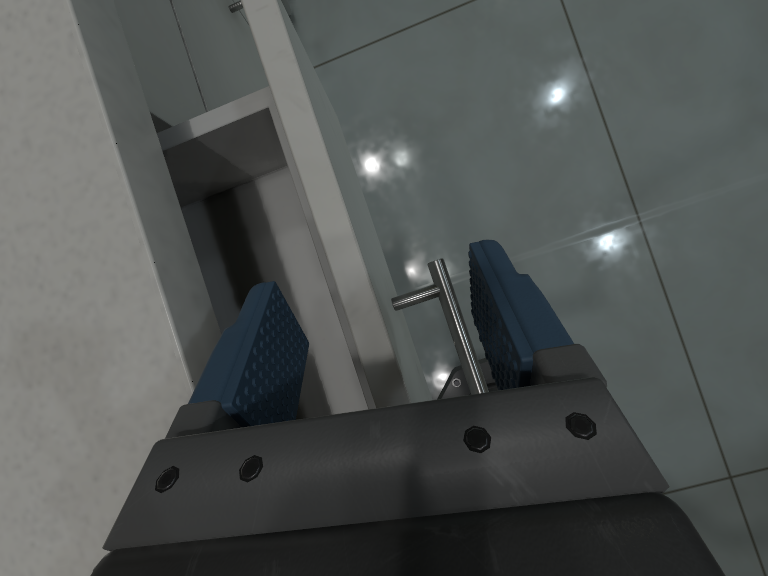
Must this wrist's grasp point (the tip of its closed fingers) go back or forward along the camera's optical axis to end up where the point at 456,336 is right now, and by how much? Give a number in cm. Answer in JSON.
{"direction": "forward", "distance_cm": 8.9}

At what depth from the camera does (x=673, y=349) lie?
952mm

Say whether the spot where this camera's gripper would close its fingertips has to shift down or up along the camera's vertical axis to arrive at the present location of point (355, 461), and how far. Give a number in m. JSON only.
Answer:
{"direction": "down", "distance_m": 0.028}

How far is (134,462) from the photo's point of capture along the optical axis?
0.449ft

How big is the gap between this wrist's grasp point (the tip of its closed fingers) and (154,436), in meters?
0.111

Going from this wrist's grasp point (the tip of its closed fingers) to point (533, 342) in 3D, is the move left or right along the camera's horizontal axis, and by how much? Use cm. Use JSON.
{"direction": "right", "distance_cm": 3.8}

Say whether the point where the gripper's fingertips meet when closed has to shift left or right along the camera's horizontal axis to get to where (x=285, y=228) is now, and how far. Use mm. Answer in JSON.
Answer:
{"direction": "left", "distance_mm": 83}

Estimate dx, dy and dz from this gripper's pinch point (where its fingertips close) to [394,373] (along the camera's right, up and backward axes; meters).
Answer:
(0.007, -0.038, -0.027)

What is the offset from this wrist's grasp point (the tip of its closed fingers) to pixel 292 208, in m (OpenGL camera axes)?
(-0.076, 0.072, -0.144)

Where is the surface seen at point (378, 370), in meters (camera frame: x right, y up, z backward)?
(-0.003, -0.041, -0.159)

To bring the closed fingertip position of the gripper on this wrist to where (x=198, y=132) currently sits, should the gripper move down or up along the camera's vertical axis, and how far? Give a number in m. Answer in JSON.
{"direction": "up", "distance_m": 0.101}

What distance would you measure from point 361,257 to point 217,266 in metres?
0.183

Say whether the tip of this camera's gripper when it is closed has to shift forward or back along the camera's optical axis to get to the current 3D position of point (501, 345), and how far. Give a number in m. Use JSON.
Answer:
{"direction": "back", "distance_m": 0.041}

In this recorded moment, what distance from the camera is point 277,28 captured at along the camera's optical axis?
0.533 ft

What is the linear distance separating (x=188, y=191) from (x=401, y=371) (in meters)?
0.230

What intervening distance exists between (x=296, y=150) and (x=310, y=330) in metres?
0.155

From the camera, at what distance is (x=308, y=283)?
27.5 cm

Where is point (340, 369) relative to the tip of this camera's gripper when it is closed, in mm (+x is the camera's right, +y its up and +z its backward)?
(-35, -65, -141)

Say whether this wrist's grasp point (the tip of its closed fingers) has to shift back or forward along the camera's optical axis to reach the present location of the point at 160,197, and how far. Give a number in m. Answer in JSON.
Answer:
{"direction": "forward", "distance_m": 0.021}

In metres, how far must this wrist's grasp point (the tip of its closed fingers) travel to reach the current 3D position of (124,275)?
0.108
